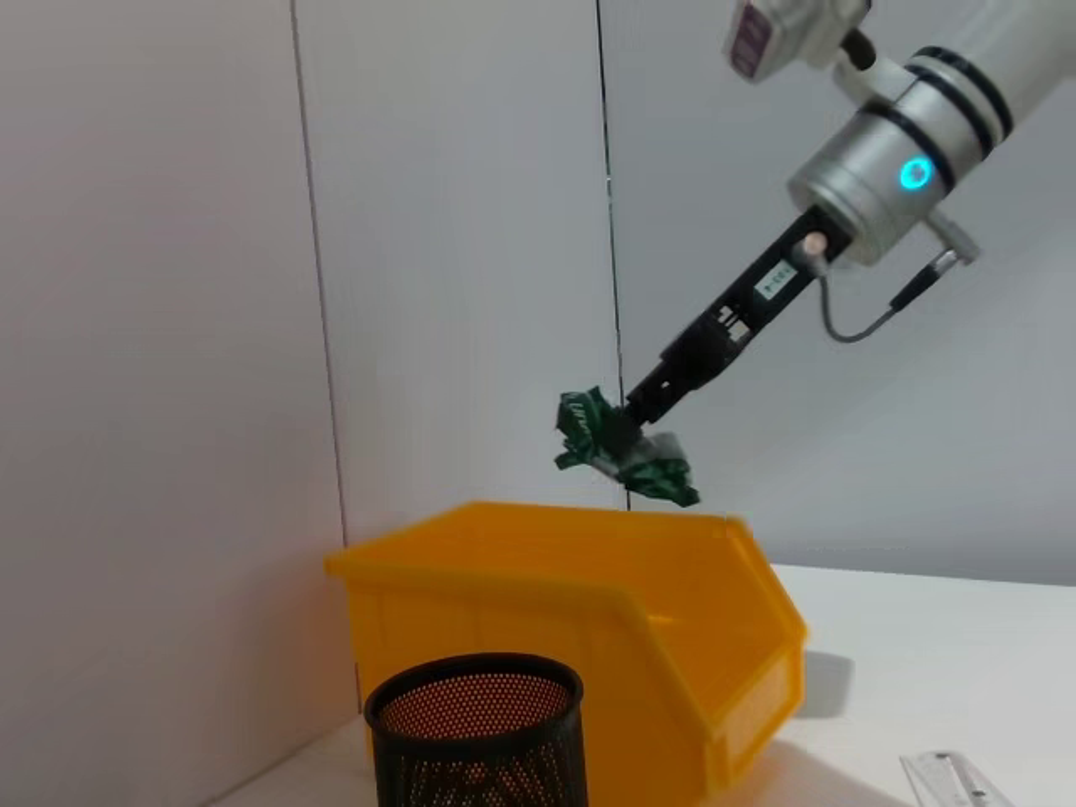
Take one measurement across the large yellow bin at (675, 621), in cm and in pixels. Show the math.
Physical span ~ 23.3 cm
Opposite edges: (353, 643), (800, 670)
Span in the image = sqrt((800 - 353)**2 + (670 - 643)**2) = 448 px
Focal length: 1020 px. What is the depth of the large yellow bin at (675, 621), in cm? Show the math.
Depth = focal length * physical span / span in the image = 1020 * 23.3 / 448 = 53.0 cm
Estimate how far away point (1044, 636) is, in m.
0.68
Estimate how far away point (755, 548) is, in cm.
55.9
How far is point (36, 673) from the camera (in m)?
0.45
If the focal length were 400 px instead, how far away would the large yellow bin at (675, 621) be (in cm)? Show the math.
Depth = focal length * physical span / span in the image = 400 * 23.3 / 448 = 20.8 cm
